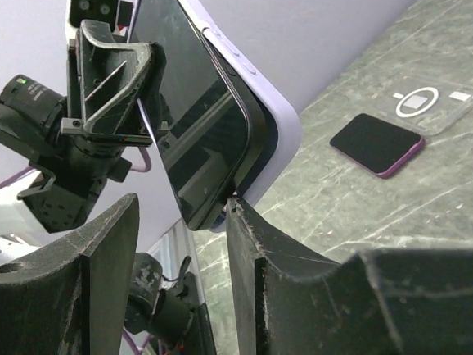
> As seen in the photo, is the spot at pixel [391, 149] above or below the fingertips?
above
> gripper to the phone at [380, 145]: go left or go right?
right
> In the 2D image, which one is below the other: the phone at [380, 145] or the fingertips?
the fingertips
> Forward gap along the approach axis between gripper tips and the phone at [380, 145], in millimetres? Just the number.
237
